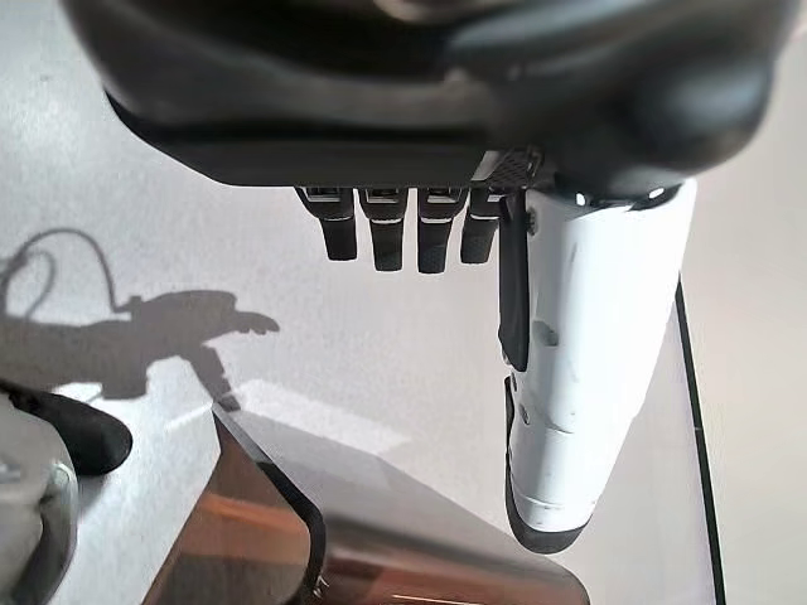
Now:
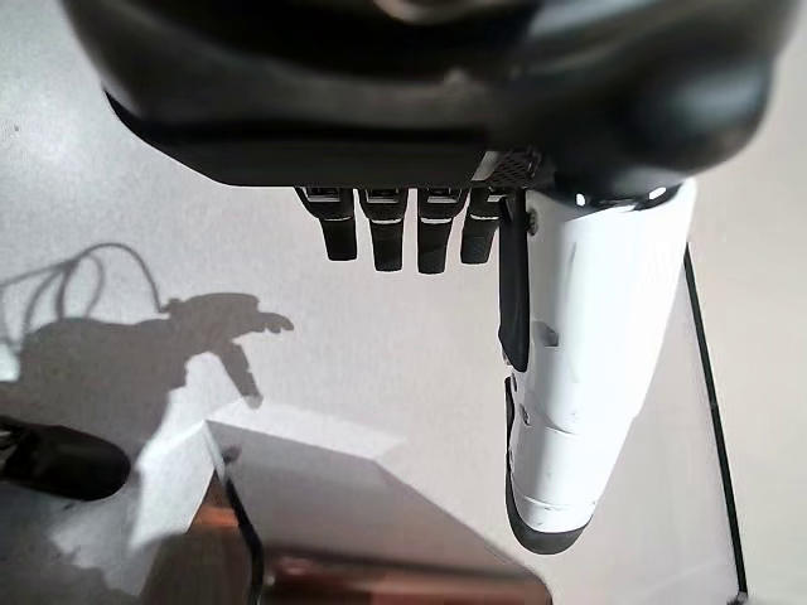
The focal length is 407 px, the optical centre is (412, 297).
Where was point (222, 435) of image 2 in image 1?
[231, 418]
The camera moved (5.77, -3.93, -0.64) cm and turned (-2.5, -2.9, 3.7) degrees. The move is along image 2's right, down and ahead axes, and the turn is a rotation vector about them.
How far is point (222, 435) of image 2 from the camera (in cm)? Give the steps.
Same point in image 1: (231, 418)
Lens distortion: small
With the camera's turn undone = (231, 418) rotated by (2.5, 2.9, -3.7) degrees = (264, 407)
Shift in x = 264 − 222 = 42 px
Pixels from centre = 264 − 412 = -148 px
Depth = (focal length × move right − pixels from centre × move ahead) ÷ shift = (407 × 5.77 − (-148) × (-0.64)) ÷ 42 = (2348.39 − 94.72) ÷ 42 = 2253.67 ÷ 42 = 53.7 cm
